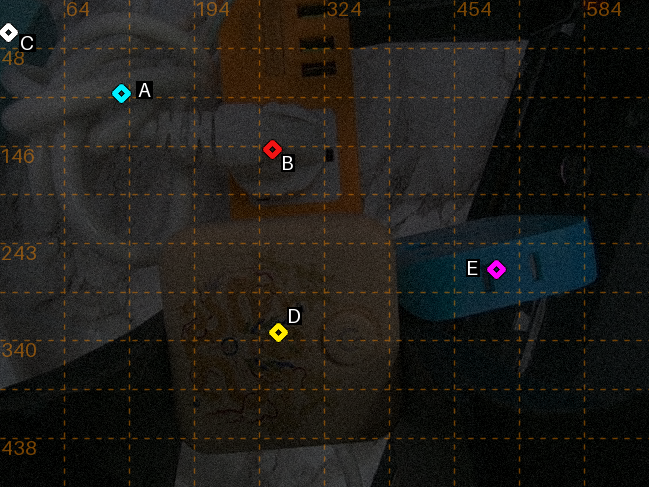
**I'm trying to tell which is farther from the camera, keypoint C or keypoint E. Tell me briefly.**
Farther: keypoint C

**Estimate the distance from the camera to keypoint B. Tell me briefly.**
Estimated at 13.6 cm.

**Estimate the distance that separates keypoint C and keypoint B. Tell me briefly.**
Just about 15.5 cm.

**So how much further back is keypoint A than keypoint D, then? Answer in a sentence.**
Keypoint A is farther by 2.3 cm.

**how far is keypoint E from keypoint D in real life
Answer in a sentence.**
The distance is about 5.5 cm.

